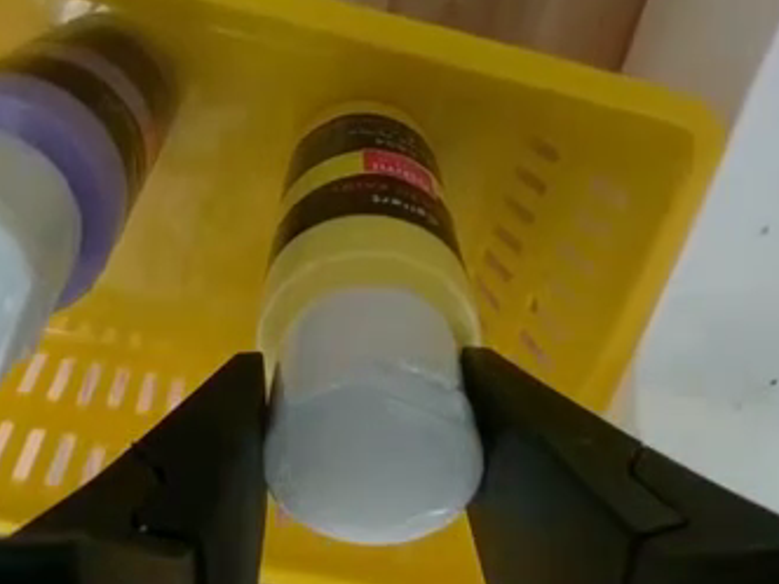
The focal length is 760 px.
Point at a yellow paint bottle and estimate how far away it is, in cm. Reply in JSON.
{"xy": [369, 324], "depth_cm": 9.6}
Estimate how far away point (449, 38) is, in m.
0.11
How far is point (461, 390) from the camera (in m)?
0.09
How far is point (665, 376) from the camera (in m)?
0.20
